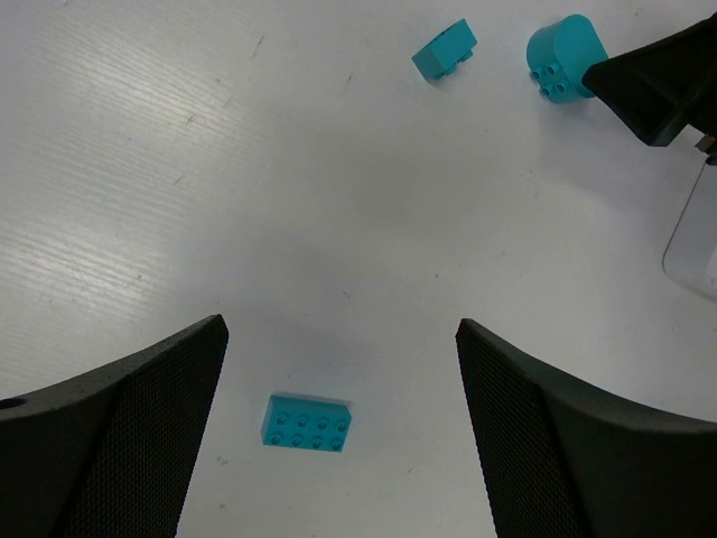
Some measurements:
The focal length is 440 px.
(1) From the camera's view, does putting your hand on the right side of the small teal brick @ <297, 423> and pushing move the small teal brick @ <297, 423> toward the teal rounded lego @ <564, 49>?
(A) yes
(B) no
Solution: (B) no
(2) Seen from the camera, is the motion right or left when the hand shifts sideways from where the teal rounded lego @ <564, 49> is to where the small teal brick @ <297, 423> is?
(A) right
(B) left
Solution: (B) left
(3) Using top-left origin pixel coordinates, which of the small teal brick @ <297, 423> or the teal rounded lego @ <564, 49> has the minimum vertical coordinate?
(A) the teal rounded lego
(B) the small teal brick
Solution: (A) the teal rounded lego
